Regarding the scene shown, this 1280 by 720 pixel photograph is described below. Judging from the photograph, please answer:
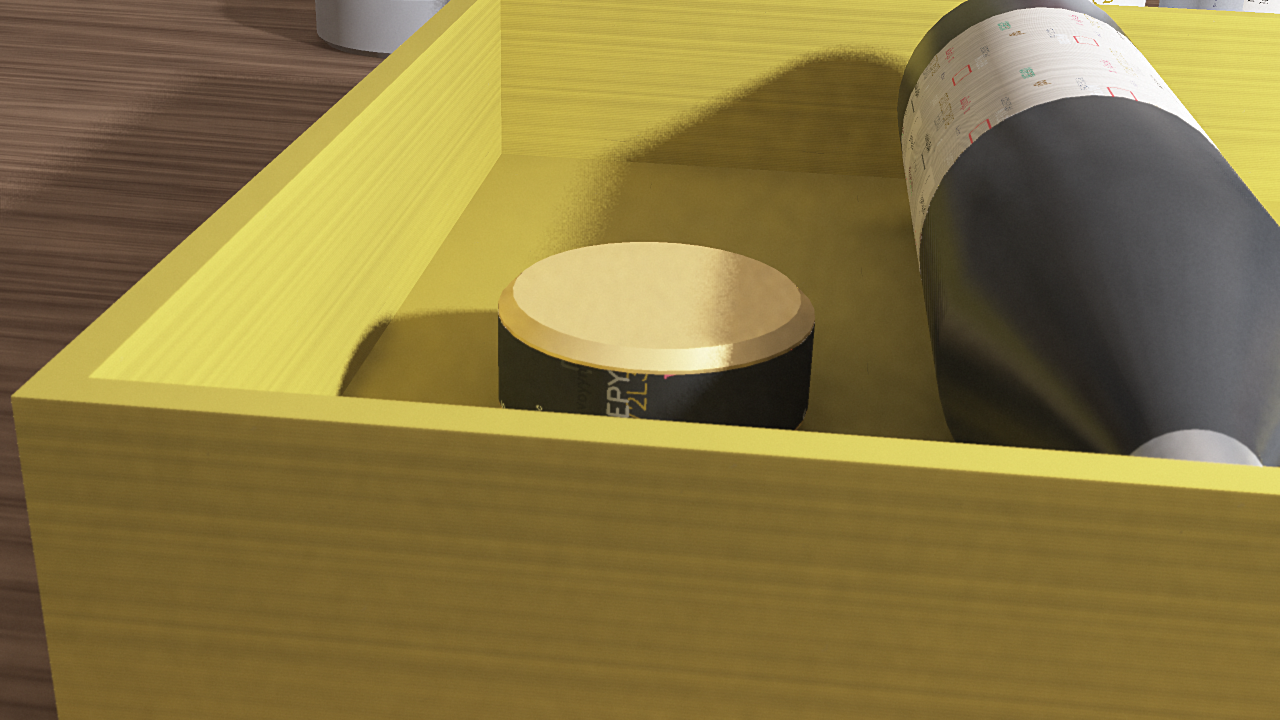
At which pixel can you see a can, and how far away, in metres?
(657, 337), 0.392 metres

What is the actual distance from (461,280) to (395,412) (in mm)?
256

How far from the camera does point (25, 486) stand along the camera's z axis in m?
0.274

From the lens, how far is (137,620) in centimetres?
28.3

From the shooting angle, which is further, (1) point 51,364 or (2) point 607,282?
(2) point 607,282

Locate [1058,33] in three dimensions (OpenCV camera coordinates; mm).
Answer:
(129, -100, 482)

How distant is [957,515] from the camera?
25.6 cm

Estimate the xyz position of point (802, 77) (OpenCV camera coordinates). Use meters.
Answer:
(0.065, -0.112, 0.623)

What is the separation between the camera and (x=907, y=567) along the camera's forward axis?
0.857ft

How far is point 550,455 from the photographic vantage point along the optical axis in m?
0.260

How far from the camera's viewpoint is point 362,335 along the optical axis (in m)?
0.453

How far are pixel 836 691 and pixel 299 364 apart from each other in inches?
7.11

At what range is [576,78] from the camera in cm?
63.4

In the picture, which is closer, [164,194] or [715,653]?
[715,653]

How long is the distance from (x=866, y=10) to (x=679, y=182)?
0.323ft

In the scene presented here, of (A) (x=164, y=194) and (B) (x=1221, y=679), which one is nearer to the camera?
(B) (x=1221, y=679)

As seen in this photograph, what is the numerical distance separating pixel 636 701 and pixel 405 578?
0.046 m

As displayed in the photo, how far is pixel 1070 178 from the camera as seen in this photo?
358 millimetres
